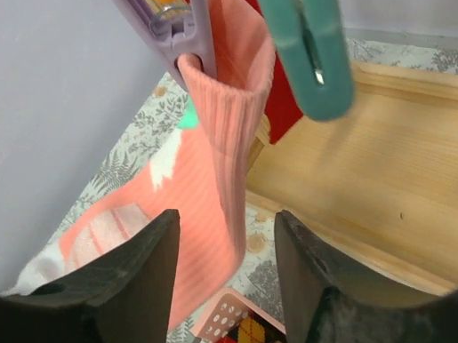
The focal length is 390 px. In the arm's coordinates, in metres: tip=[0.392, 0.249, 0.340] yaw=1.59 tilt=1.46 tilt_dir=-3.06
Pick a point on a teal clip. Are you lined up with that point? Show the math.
Teal clip: pixel (301, 51)
Where the gripper would land, going straight down: (390, 338)
Offset right in the image ≈ 0.044 m, after correcting for the viewing angle (in raw pixels, the point is left of the landing spot)
Offset up in the image ≈ 0.052 m
Image right, in the arm's axes = (cos(yaw), sin(yaw)) = (cos(1.59), sin(1.59)) = (-0.019, 1.000)
Image up, in the arm's axes = (-sin(yaw), cos(yaw)) = (-1.000, -0.019)
Move = offset right · image right + offset up · image up = 0.044 · (-0.019, 1.000) + 0.052 · (-1.000, -0.019) = (-0.053, 0.043) m
Target = tip + move = (0.392, 0.249) + (-0.053, 0.043) = (0.339, 0.292) m
Length of the move = √((-0.053)² + 0.043²) = 0.068 m
Lined up (within 0.02 m)? 0.068 ≥ 0.02, so no
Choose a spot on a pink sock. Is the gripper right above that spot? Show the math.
Pink sock: pixel (189, 181)
Where the gripper would land, going straight down: (390, 338)
Offset right in the image ≈ -0.032 m
Offset up in the image ≈ 0.036 m
Image right, in the arm's axes = (cos(yaw), sin(yaw)) = (cos(1.59), sin(1.59)) = (-0.019, 1.000)
Image up, in the arm's axes = (-sin(yaw), cos(yaw)) = (-1.000, -0.019)
Move = offset right · image right + offset up · image up = -0.032 · (-0.019, 1.000) + 0.036 · (-1.000, -0.019) = (-0.035, -0.033) m
Target = tip + move = (0.392, 0.249) + (-0.035, -0.033) = (0.357, 0.216) m
Length of the move = √((-0.035)² + (-0.033)²) = 0.048 m
Lined up (within 0.02 m)? 0.048 ≥ 0.02, so no
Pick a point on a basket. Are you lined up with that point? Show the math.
Basket: pixel (229, 307)
Where the gripper would land, going straight down: (390, 338)
Offset right in the image ≈ -0.156 m
Offset up in the image ≈ 0.039 m
Image right, in the arm's axes = (cos(yaw), sin(yaw)) = (cos(1.59), sin(1.59)) = (-0.019, 1.000)
Image up, in the arm's axes = (-sin(yaw), cos(yaw)) = (-1.000, -0.019)
Move = offset right · image right + offset up · image up = -0.156 · (-0.019, 1.000) + 0.039 · (-1.000, -0.019) = (-0.036, -0.157) m
Target = tip + move = (0.392, 0.249) + (-0.036, -0.157) = (0.356, 0.092) m
Length of the move = √((-0.036)² + (-0.157)²) = 0.161 m
Lined up (within 0.02 m)? 0.161 ≥ 0.02, so no
